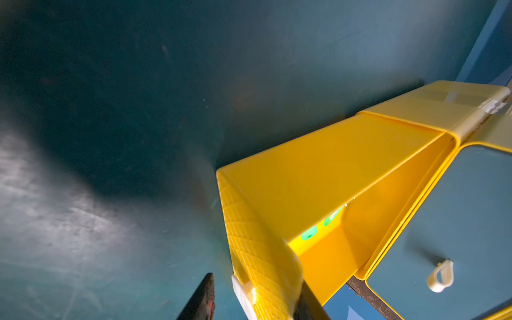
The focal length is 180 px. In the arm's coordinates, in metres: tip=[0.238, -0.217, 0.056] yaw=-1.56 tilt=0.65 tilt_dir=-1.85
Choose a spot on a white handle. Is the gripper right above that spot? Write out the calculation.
White handle: pixel (445, 267)
Spot straight below the gripper: (253, 270)
Offset right in the picture ≈ 0.139 m
Offset up in the picture ≈ -0.046 m
Picture right, in the arm's axes = (cos(yaw), sin(yaw)) = (cos(-1.56), sin(-1.56)) = (0.011, -1.000)
Picture up, in the arm's axes = (-sin(yaw), cos(yaw)) = (1.000, 0.011)
Move = offset right * picture right + offset up * picture up = 0.139 * (0.011, -1.000) + (-0.046) * (1.000, 0.011) = (-0.044, -0.140) m
Target = tip + move = (0.238, -0.217) + (-0.044, -0.140) = (0.194, -0.357) m
Length of the move = sqrt((-0.044)^2 + (-0.140)^2) = 0.147 m
Lined up (within 0.02 m)? 0.147 >= 0.02, so no
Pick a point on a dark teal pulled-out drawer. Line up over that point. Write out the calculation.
Dark teal pulled-out drawer: pixel (459, 227)
Spot straight below the gripper: (253, 270)
Offset right in the picture ≈ 0.149 m
Offset up in the picture ≈ -0.017 m (measured in the arm's xy plane; from this camera angle, the point appears above the landing spot)
Picture right, in the arm's axes = (cos(yaw), sin(yaw)) = (cos(-1.56), sin(-1.56)) = (0.011, -1.000)
Picture up, in the arm's axes = (-sin(yaw), cos(yaw)) = (1.000, 0.011)
Move = offset right * picture right + offset up * picture up = 0.149 * (0.011, -1.000) + (-0.017) * (1.000, 0.011) = (-0.015, -0.149) m
Target = tip + move = (0.238, -0.217) + (-0.015, -0.149) = (0.223, -0.366) m
Length of the move = sqrt((-0.015)^2 + (-0.149)^2) = 0.150 m
Lined up to begin with (within 0.02 m)? 0.150 >= 0.02, so no
